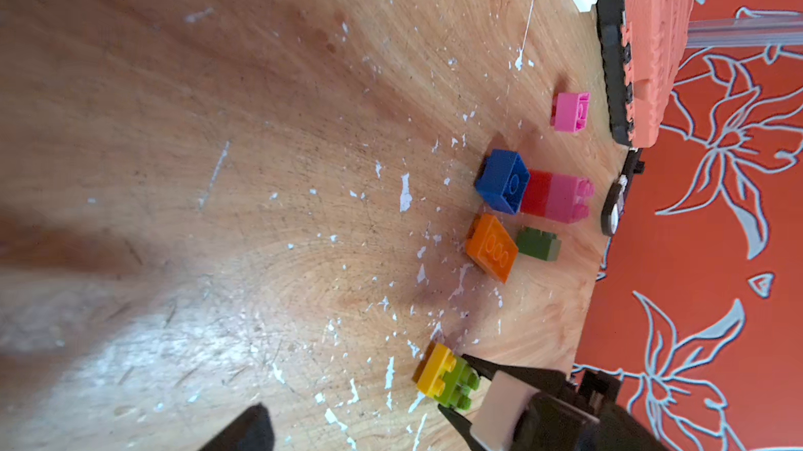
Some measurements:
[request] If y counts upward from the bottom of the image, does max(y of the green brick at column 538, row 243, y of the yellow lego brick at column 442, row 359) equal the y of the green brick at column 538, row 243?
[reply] Yes.
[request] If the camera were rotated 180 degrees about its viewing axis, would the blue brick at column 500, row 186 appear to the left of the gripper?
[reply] Yes.
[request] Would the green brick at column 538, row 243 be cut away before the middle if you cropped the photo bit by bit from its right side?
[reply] Yes.
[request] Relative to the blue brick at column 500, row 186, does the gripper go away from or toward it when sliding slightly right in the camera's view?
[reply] Toward.
